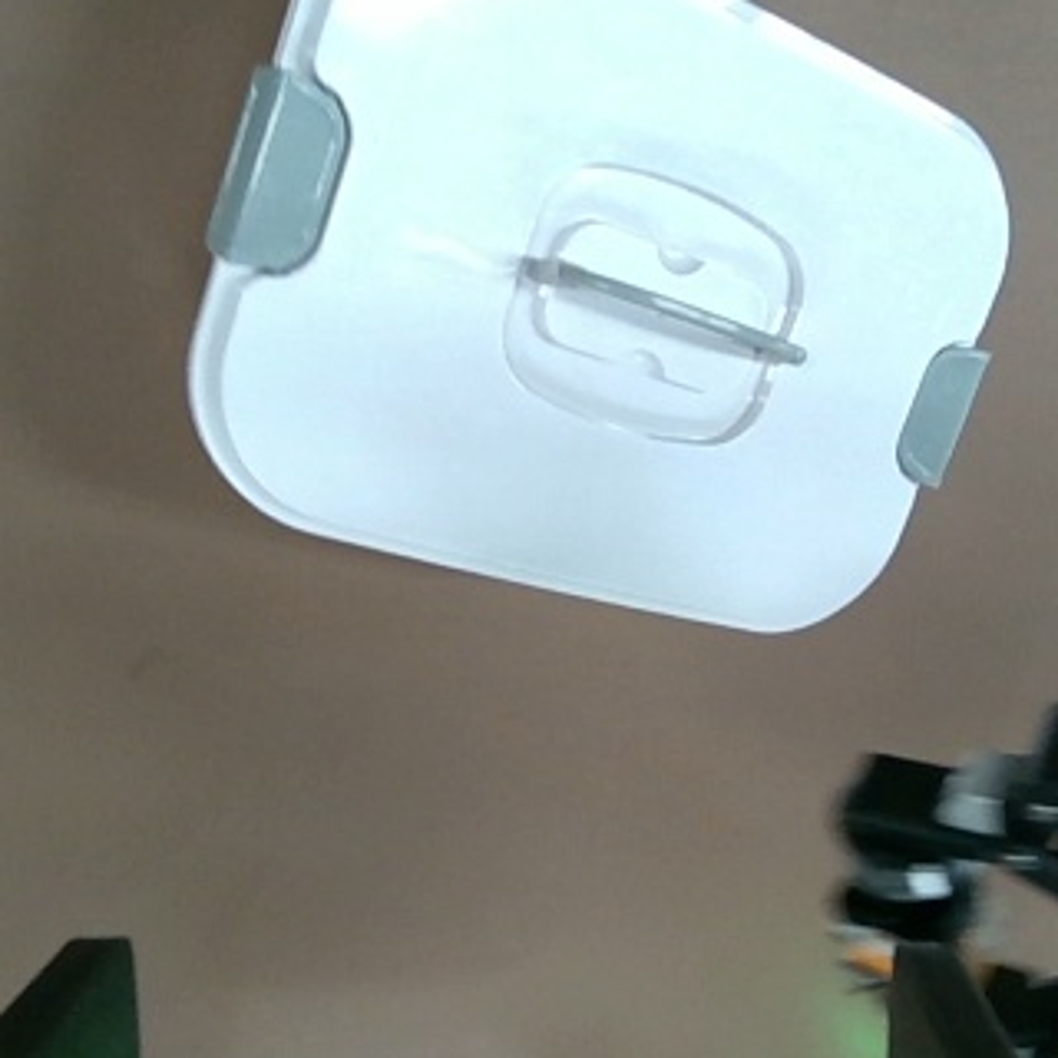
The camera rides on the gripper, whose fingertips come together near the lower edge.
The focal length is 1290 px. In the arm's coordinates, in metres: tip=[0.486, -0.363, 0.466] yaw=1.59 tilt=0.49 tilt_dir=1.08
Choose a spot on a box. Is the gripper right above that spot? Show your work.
Box: pixel (600, 434)
Spot straight below the gripper: (123, 377)
Offset right in the image ≈ 0.163 m
Offset up in the image ≈ -0.013 m
Image right, in the arm's axes = (cos(yaw), sin(yaw)) = (cos(1.59), sin(1.59)) = (-0.019, 1.000)
Image up, in the arm's axes = (-sin(yaw), cos(yaw)) = (-1.000, -0.019)
Move = offset right × image right + offset up × image up = 0.163 × (-0.019, 1.000) + (-0.013) × (-1.000, -0.019) = (0.010, 0.163) m
Target = tip + move = (0.486, -0.363) + (0.010, 0.163) = (0.496, -0.200) m
Distance to move = √(0.010² + 0.163²) = 0.163 m
Lined up (within 0.02 m)? 0.163 ≥ 0.02, so no
